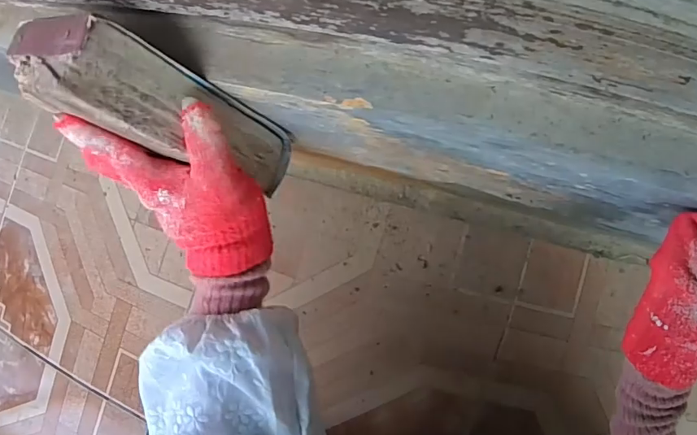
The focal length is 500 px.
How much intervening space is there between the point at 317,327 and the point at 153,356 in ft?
0.593

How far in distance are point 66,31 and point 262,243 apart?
19.1 centimetres

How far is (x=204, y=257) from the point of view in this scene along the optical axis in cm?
32.4

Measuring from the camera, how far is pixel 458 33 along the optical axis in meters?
0.182

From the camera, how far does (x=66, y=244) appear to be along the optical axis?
52.1 cm

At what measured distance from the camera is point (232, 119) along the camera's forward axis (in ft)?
1.019

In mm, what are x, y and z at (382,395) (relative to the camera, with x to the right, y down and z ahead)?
(38, 169, 457)

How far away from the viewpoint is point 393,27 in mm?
191

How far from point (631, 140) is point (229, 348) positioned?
26.2 centimetres

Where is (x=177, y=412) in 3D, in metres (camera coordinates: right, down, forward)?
(-0.114, 0.144, 0.326)

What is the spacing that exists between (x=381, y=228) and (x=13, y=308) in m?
0.462

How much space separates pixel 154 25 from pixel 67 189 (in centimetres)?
34.5

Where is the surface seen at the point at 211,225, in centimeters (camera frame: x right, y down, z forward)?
(-8.5, 0.6, 30.3)

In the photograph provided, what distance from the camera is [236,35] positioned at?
0.264 meters

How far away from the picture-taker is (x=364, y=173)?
484 millimetres

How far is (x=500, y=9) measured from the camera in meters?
0.158

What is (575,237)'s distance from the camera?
43.7 centimetres
